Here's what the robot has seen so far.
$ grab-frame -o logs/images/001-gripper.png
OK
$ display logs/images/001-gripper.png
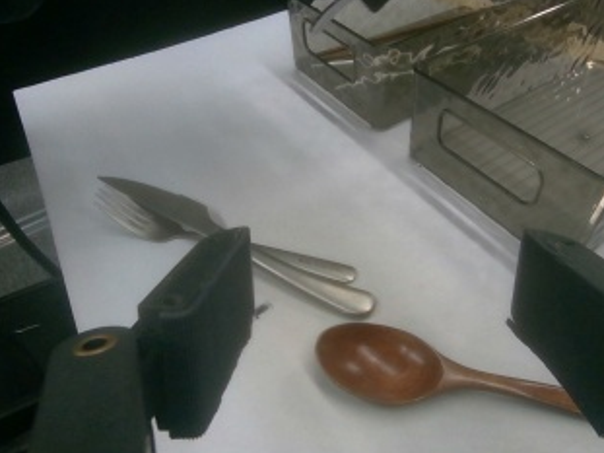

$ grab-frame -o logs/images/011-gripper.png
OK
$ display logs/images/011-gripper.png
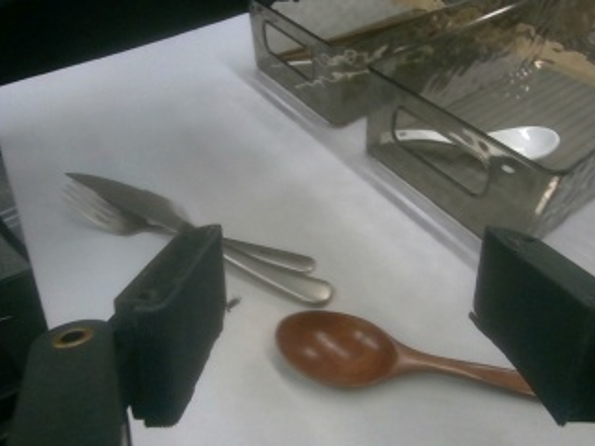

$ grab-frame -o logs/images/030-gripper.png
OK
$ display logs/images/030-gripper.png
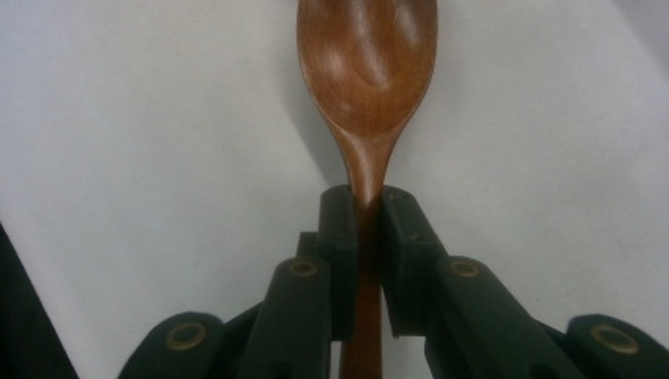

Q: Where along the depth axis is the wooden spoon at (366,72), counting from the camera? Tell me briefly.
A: 84 millimetres.
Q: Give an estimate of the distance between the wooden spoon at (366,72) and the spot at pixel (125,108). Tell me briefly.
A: It's about 98 millimetres.
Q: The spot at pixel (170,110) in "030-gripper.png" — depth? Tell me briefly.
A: It's about 129 millimetres away.
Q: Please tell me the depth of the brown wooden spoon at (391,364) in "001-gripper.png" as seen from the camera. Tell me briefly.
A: It's 205 millimetres away.
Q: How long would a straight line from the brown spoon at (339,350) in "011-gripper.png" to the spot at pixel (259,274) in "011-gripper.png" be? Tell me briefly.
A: Around 79 millimetres, point to point.
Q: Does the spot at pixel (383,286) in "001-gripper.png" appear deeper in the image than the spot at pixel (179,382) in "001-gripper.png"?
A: yes
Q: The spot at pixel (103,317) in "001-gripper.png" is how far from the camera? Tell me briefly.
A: It's 271 millimetres away.
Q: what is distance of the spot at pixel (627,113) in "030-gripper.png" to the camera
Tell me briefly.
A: 125 millimetres or so.
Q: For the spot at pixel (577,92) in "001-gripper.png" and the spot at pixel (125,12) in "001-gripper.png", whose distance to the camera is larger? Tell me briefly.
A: The spot at pixel (125,12) in "001-gripper.png".
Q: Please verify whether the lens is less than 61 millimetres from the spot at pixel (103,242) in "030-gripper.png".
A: no
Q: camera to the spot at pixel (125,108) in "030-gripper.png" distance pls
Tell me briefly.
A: It's about 129 millimetres away.
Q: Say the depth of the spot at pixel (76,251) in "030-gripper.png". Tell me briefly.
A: It's roughly 126 millimetres from the lens.
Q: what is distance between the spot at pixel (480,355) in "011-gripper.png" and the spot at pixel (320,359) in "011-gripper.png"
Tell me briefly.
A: Straight line: 91 millimetres.
